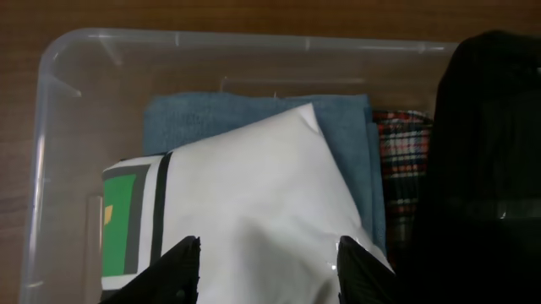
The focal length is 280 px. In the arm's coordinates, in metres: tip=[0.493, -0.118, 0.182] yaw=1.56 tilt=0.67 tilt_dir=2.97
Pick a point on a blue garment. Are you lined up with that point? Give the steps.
Blue garment: at (212, 119)
Spot straight below the gripper: (257, 235)
Offset right in the image ≈ -0.028 m
Offset up in the image ≈ 0.070 m
Image right, in the arm's axes = (cos(yaw), sin(yaw)) = (cos(1.56), sin(1.56)) = (0.011, 1.000)
Image up, in the arm's axes = (-sin(yaw), cos(yaw)) = (-1.000, 0.011)
Move = offset right × image right + offset up × image up = -0.028 × (0.011, 1.000) + 0.070 × (-1.000, 0.011) = (-0.070, -0.027) m
Goal = tip + move = (0.493, -0.118) + (-0.070, -0.027) = (0.423, -0.145) m
Distance to move = √((-0.070)² + (-0.027)²) = 0.075 m
Lined up (within 0.02 m)? 0.075 ≥ 0.02, so no
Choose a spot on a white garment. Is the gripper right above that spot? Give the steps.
White garment: at (254, 186)
Spot straight below the gripper: (257, 235)
Offset right in the image ≈ -0.002 m
Offset up in the image ≈ 0.026 m
Image right, in the arm's axes = (cos(yaw), sin(yaw)) = (cos(1.56), sin(1.56)) = (0.011, 1.000)
Image up, in the arm's axes = (-sin(yaw), cos(yaw)) = (-1.000, 0.011)
Move = offset right × image right + offset up × image up = -0.002 × (0.011, 1.000) + 0.026 × (-1.000, 0.011) = (-0.026, -0.002) m
Goal = tip + move = (0.493, -0.118) + (-0.026, -0.002) = (0.467, -0.120) m
Distance to move = √((-0.026)² + (-0.002)²) = 0.026 m
Lined up (within 0.02 m)? 0.026 ≥ 0.02, so no
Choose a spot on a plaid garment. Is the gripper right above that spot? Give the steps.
Plaid garment: at (401, 160)
Spot straight below the gripper: (257, 235)
Offset right in the image ≈ 0.129 m
Offset up in the image ≈ 0.055 m
Image right, in the arm's axes = (cos(yaw), sin(yaw)) = (cos(1.56), sin(1.56)) = (0.011, 1.000)
Image up, in the arm's axes = (-sin(yaw), cos(yaw)) = (-1.000, 0.011)
Move = offset right × image right + offset up × image up = 0.129 × (0.011, 1.000) + 0.055 × (-1.000, 0.011) = (-0.054, 0.130) m
Goal = tip + move = (0.493, -0.118) + (-0.054, 0.130) = (0.439, 0.012) m
Distance to move = √((-0.054)² + 0.130²) = 0.141 m
Lined up (within 0.02 m)? 0.141 ≥ 0.02, so no
